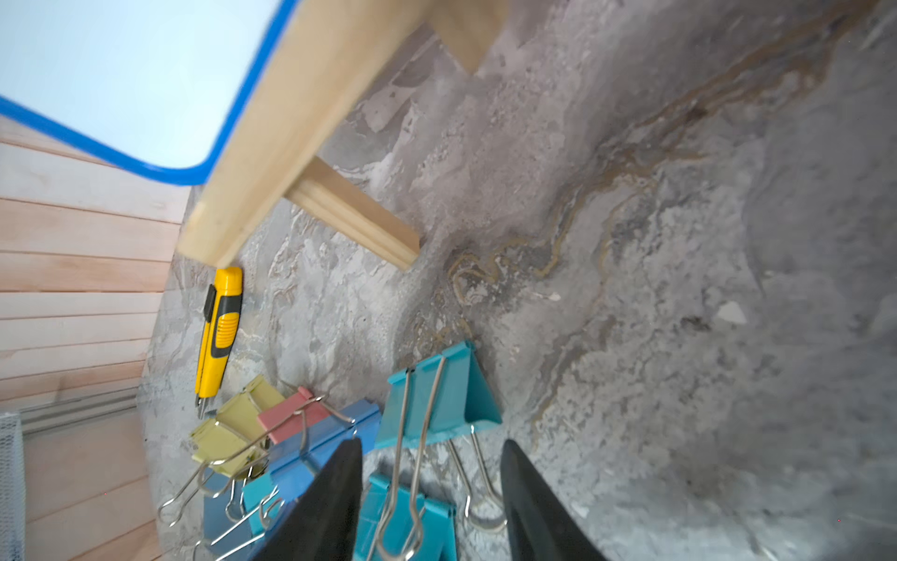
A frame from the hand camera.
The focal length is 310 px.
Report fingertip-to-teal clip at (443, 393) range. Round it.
4 cm.
